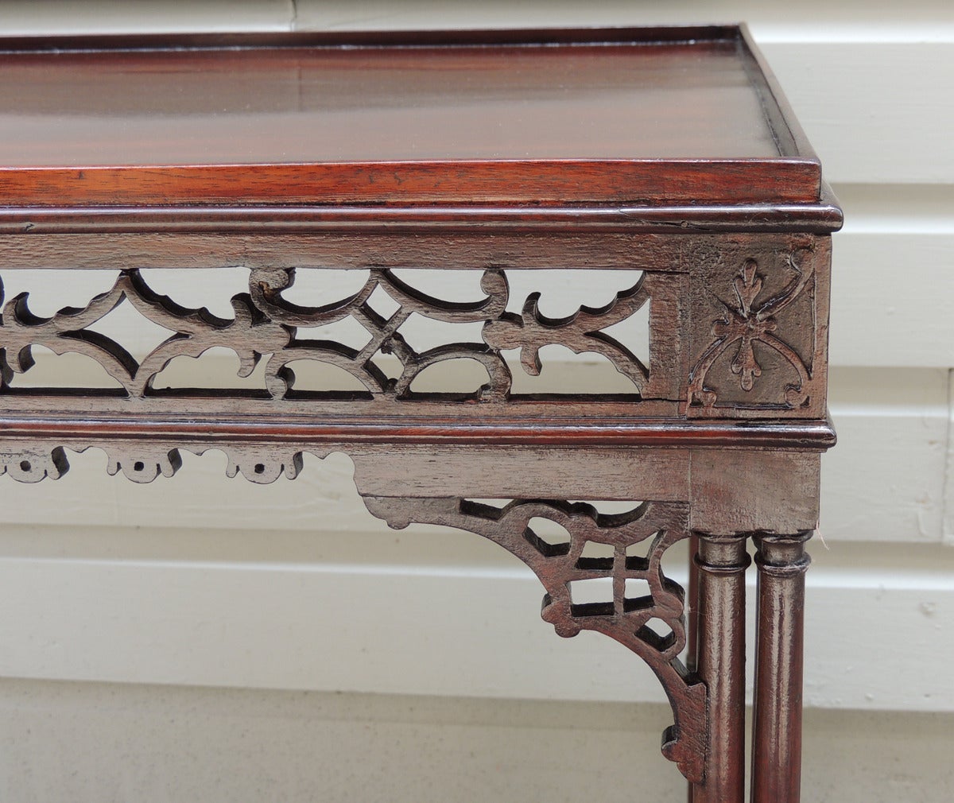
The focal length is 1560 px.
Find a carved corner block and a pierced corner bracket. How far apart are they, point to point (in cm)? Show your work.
Carved corner block: pixel (758, 326), depth ≈ 60.8 cm
Pierced corner bracket: pixel (581, 562), depth ≈ 67.4 cm
Offset across the image ≈ 11.8 cm
Depth offset = 67.4 − 60.8 = 6.6 cm
Total distance = √(offset across the image² + depth offset²) = √(11.8² + 6.6²) = 13.5 cm
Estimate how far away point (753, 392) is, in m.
0.618
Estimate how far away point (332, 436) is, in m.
0.641
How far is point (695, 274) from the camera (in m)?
0.608
